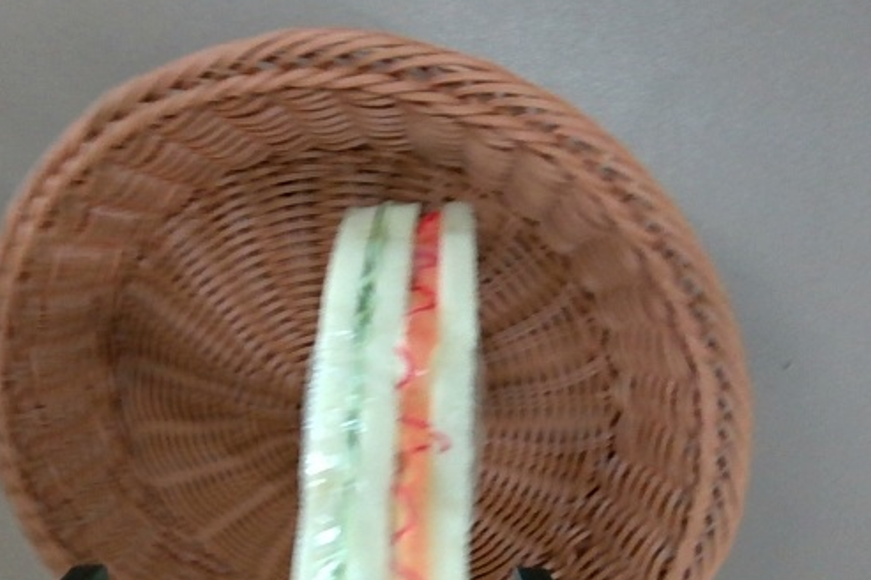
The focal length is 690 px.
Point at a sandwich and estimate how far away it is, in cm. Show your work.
Pixel: (391, 455)
Opposite edges: (301, 452), (475, 461)
Size in the image = sqrt((475 - 301)**2 + (461 - 452)**2) = 174 px
Real size ~ 5.3 cm
Distance from the camera = focal length * real size / size in the image = 690 * 5.3 / 174 = 21.0 cm
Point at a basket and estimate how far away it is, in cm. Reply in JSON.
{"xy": [64, 384], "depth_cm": 29.6}
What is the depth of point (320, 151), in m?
0.261
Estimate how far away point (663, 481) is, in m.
0.257
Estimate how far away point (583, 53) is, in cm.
24.6
